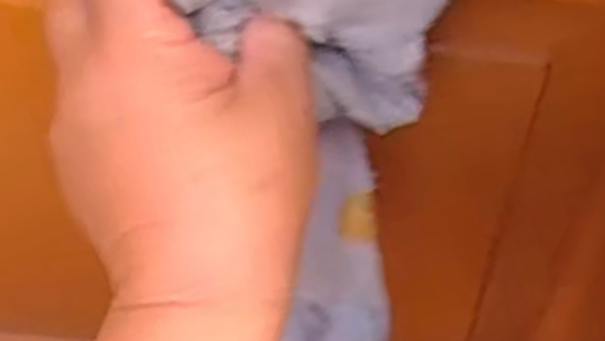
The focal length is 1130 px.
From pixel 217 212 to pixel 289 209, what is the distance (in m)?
0.03

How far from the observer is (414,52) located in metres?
0.37

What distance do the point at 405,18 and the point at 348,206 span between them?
0.11m

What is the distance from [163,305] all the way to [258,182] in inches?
1.81

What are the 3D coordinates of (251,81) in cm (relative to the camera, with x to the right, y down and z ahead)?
(-1.6, -2.8, 35.3)

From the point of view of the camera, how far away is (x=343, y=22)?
362mm

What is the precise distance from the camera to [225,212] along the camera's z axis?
1.109ft

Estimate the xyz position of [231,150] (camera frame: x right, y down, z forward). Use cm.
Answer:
(-2.1, -0.6, 34.1)

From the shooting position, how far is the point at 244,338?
1.119 feet

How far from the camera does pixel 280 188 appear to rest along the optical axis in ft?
1.13

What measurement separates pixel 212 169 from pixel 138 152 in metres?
0.02

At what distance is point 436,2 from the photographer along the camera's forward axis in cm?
36.5

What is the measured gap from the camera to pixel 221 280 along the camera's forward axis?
0.34m

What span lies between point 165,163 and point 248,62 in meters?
0.04

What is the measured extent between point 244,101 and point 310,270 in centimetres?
12.1

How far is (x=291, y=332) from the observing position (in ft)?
1.48

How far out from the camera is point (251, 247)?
0.34m

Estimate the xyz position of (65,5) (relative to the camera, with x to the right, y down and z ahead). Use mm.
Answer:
(-76, -53, 371)
